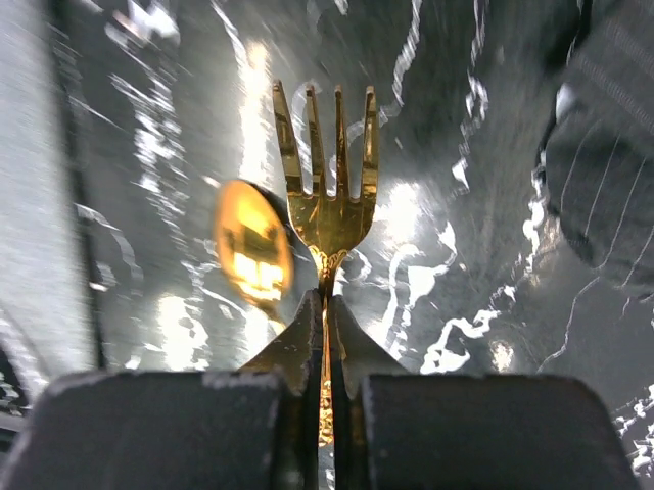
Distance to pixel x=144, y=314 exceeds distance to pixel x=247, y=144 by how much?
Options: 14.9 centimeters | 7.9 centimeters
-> 7.9 centimeters
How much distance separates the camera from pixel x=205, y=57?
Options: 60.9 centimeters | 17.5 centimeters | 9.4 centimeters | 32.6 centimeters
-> 17.5 centimeters
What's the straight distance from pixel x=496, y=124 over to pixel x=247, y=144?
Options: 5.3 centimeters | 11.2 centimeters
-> 11.2 centimeters
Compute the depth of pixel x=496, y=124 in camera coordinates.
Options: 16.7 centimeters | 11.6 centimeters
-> 16.7 centimeters
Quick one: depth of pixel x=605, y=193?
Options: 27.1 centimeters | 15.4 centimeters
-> 15.4 centimeters
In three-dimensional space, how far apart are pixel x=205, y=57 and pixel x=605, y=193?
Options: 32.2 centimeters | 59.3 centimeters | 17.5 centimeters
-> 17.5 centimeters
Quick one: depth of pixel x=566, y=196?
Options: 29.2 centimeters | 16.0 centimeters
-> 16.0 centimeters
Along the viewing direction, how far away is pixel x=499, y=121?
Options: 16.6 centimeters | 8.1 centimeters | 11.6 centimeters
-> 16.6 centimeters
